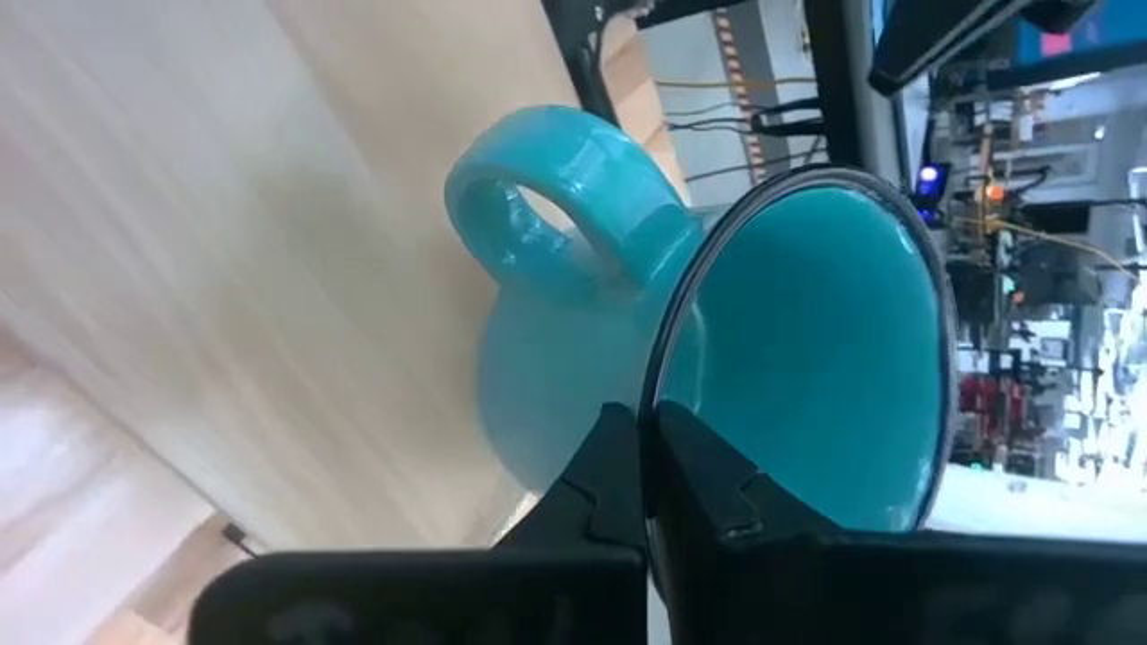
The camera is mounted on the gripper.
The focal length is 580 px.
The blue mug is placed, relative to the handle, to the right in this shot.
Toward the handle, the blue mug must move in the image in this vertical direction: up.
